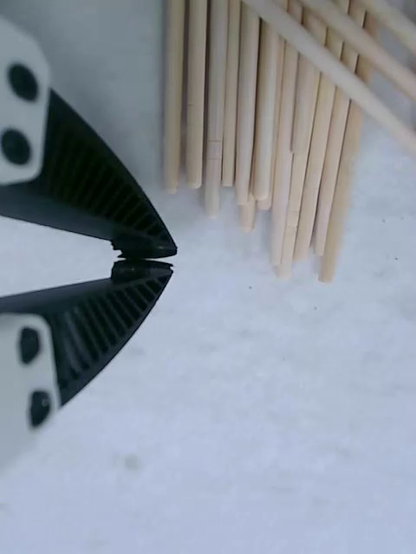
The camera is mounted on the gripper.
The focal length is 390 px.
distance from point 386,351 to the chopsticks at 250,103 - 119 millimeters
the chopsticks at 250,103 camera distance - 130 millimeters
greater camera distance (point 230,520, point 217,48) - point 230,520
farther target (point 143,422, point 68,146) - point 143,422
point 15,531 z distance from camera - 179 millimeters
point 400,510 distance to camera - 200 millimeters
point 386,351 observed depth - 174 millimeters
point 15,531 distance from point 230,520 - 99 millimeters
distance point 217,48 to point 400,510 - 227 millimeters
